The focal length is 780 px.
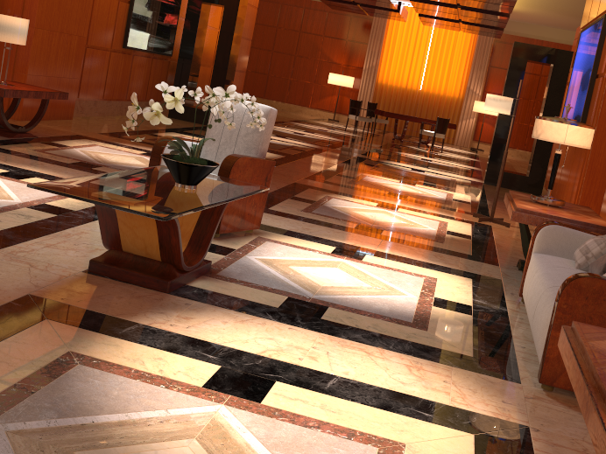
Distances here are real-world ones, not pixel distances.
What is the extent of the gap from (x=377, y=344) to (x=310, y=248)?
1901 millimetres

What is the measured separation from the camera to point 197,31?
14111 mm

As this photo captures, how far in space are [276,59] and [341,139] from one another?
904 cm

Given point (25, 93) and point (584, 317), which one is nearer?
point (584, 317)

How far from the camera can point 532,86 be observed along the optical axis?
78.6 feet

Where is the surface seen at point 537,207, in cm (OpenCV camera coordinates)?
(174, -14, 575)

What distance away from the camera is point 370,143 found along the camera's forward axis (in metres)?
17.8

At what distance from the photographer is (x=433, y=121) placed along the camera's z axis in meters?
20.1

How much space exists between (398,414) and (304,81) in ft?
75.6

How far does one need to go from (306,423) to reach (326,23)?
23.4 meters

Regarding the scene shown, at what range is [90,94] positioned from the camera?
38.4 ft

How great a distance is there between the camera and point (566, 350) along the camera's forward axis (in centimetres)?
248

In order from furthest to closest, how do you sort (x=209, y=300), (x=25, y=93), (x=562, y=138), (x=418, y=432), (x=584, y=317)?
1. (x=25, y=93)
2. (x=562, y=138)
3. (x=209, y=300)
4. (x=584, y=317)
5. (x=418, y=432)

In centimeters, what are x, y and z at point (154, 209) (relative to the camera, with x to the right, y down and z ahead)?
(-69, -8, 363)

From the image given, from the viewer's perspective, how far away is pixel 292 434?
9.14 feet

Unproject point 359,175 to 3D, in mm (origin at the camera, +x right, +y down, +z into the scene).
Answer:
(807, -739, 11055)

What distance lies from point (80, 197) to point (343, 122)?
21879 mm

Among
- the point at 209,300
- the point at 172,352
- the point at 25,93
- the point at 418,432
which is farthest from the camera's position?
the point at 25,93

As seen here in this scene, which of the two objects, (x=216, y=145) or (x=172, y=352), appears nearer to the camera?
(x=172, y=352)

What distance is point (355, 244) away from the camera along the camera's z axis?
621 centimetres

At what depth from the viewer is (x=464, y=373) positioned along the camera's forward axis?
374 centimetres

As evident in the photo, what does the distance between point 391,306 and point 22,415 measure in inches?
99.1

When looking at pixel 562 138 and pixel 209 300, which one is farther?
pixel 562 138
